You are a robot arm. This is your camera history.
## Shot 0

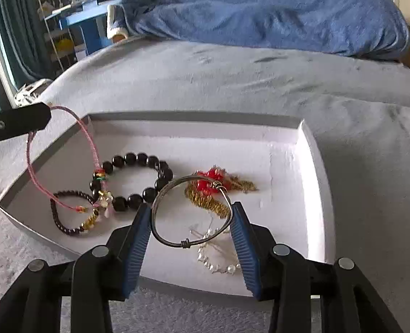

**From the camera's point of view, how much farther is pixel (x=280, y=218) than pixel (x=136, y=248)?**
The additional distance from the camera to pixel (x=280, y=218), beyond pixel (x=136, y=248), is 8.7cm.

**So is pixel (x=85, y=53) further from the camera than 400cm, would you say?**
no

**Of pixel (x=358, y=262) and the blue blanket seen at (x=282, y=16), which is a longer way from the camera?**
Of pixel (x=358, y=262) and the blue blanket seen at (x=282, y=16), the more remote from the camera is the blue blanket seen at (x=282, y=16).

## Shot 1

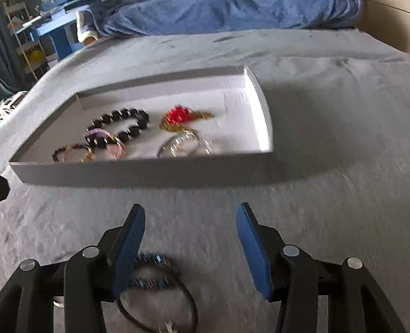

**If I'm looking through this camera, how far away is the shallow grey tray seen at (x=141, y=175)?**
The distance between the lens and the shallow grey tray seen at (x=141, y=175) is 17.8cm.

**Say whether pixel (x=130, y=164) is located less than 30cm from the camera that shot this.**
yes

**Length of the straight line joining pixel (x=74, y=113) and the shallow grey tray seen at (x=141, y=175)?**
The shallow grey tray seen at (x=141, y=175) lies at a distance from pixel (x=74, y=113) of about 24.2cm.

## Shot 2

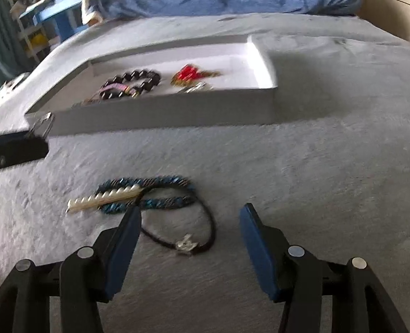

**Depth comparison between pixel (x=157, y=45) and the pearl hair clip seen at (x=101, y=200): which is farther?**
Out of pixel (x=157, y=45) and the pearl hair clip seen at (x=101, y=200), the one further from the camera is pixel (x=157, y=45).

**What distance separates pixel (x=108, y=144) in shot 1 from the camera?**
Relative to the camera, pixel (x=108, y=144) in shot 1 sits at a depth of 23.7cm.

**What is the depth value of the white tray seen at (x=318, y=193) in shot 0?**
The white tray seen at (x=318, y=193) in shot 0 is at a depth of 16.0cm.

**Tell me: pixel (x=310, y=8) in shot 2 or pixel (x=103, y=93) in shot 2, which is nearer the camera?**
In the comparison between pixel (x=310, y=8) in shot 2 and pixel (x=103, y=93) in shot 2, the closer to the camera is pixel (x=103, y=93) in shot 2.

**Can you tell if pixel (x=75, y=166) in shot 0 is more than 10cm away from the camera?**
yes

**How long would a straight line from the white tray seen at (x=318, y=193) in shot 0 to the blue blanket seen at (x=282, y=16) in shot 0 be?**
The distance from the white tray seen at (x=318, y=193) in shot 0 to the blue blanket seen at (x=282, y=16) in shot 0 is 85.3cm.

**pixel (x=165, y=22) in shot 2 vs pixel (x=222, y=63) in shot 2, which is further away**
Of pixel (x=165, y=22) in shot 2 and pixel (x=222, y=63) in shot 2, the more remote from the camera is pixel (x=165, y=22) in shot 2.

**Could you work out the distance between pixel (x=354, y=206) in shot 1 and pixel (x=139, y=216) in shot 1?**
The straight-line distance between pixel (x=354, y=206) in shot 1 and pixel (x=139, y=216) in shot 1 is 15.7cm.

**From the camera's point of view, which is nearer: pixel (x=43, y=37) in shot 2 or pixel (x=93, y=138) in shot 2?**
Out of pixel (x=43, y=37) in shot 2 and pixel (x=93, y=138) in shot 2, closest to the camera is pixel (x=93, y=138) in shot 2.

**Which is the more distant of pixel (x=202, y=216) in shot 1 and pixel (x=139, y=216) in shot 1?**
Checking pixel (x=202, y=216) in shot 1 against pixel (x=139, y=216) in shot 1, the farther from the camera turns out to be pixel (x=202, y=216) in shot 1.

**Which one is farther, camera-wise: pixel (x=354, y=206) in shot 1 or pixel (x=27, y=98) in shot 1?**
When pixel (x=354, y=206) in shot 1 and pixel (x=27, y=98) in shot 1 are compared by camera distance, the farther is pixel (x=27, y=98) in shot 1.

